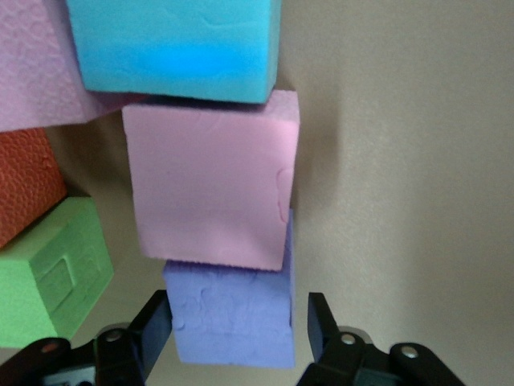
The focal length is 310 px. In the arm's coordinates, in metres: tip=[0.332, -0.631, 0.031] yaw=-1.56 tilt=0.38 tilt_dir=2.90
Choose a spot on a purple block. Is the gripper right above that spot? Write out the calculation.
Purple block: at (229, 338)
Going straight down, the gripper lands at: (240, 314)
Error right in the image ≈ -0.003 m
Error up in the image ≈ 0.002 m
Image right, in the arm's axes = (cos(yaw), sin(yaw)) = (cos(-1.56), sin(-1.56)) = (0.011, -1.000)
Image up, in the arm's axes = (-sin(yaw), cos(yaw)) = (1.000, 0.011)
Move = error right × image right + error up × image up = -0.003 × (0.011, -1.000) + 0.002 × (1.000, 0.011) = (0.002, 0.003) m
Goal = tip + move = (0.332, -0.631) + (0.002, 0.003) = (0.334, -0.628) m
Distance to move = √(0.002² + 0.003²) = 0.004 m
Lined up (within 0.02 m)? 0.004 < 0.02, so yes
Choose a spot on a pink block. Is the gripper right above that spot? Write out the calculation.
Pink block: at (214, 188)
Going straight down, the gripper lands at: (240, 314)
Error right in the image ≈ -0.002 m
Error up in the image ≈ 0.081 m
Image right, in the arm's axes = (cos(yaw), sin(yaw)) = (cos(-1.56), sin(-1.56)) = (0.011, -1.000)
Image up, in the arm's axes = (-sin(yaw), cos(yaw)) = (1.000, 0.011)
Move = error right × image right + error up × image up = -0.002 × (0.011, -1.000) + 0.081 × (1.000, 0.011) = (0.081, 0.003) m
Goal = tip + move = (0.332, -0.631) + (0.081, 0.003) = (0.413, -0.628) m
Distance to move = √(0.081² + 0.003²) = 0.081 m
Lined up (within 0.02 m)? 0.081 ≥ 0.02, so no
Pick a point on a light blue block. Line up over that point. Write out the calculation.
Light blue block: at (173, 43)
Going straight down, the gripper lands at: (240, 314)
Error right in the image ≈ -0.011 m
Error up in the image ≈ 0.129 m
Image right, in the arm's axes = (cos(yaw), sin(yaw)) = (cos(-1.56), sin(-1.56)) = (0.011, -1.000)
Image up, in the arm's axes = (-sin(yaw), cos(yaw)) = (1.000, 0.011)
Move = error right × image right + error up × image up = -0.011 × (0.011, -1.000) + 0.129 × (1.000, 0.011) = (0.129, 0.012) m
Goal = tip + move = (0.332, -0.631) + (0.129, 0.012) = (0.461, -0.619) m
Distance to move = √(0.129² + 0.012²) = 0.130 m
Lined up before the move (within 0.02 m)? 0.130 ≥ 0.02, so no
